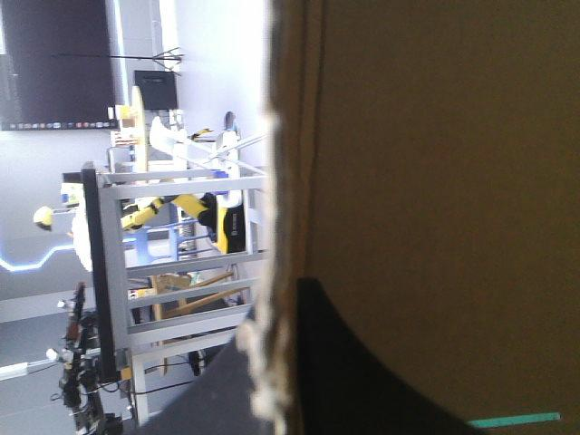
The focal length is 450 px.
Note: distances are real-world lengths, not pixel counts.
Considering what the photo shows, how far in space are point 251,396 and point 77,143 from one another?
4.875 metres

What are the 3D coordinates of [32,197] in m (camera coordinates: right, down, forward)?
(-2.480, 0.019, 4.416)

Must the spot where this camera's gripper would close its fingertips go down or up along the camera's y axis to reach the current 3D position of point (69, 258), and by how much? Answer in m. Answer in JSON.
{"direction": "down", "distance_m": 0.640}

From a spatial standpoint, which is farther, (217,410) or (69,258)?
(69,258)

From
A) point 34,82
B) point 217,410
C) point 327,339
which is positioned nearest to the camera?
point 217,410

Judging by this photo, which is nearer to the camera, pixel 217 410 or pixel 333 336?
pixel 217 410

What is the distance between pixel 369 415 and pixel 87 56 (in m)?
4.718

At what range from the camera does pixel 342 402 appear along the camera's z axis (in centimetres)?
6.5

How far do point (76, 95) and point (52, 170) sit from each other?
0.792 metres

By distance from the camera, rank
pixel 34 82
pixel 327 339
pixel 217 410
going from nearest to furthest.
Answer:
pixel 217 410 < pixel 327 339 < pixel 34 82

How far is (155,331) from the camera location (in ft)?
4.740

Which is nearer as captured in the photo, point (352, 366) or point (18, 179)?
point (352, 366)

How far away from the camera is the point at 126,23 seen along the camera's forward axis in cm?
414.1

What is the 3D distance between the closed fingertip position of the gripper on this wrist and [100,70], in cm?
465.8

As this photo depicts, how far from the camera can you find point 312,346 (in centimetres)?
8.4

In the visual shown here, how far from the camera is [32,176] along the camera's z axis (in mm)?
4381

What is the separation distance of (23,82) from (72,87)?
1.303 feet

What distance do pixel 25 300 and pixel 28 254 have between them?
52.3cm

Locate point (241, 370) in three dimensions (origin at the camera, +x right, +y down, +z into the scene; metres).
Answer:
(-0.008, 0.030, 0.076)

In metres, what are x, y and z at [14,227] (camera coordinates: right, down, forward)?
(-2.691, 0.324, 4.475)

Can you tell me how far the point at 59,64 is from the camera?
413.8 cm

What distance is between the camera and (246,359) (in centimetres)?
8.0

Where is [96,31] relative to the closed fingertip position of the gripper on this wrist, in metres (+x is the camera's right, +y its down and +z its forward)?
(-1.755, -1.548, 4.059)

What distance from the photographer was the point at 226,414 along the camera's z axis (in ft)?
0.206

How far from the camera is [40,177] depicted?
441.0 centimetres

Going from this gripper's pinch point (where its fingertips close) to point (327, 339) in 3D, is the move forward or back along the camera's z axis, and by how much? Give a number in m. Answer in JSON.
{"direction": "back", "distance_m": 0.034}

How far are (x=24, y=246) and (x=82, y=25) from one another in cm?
225.7
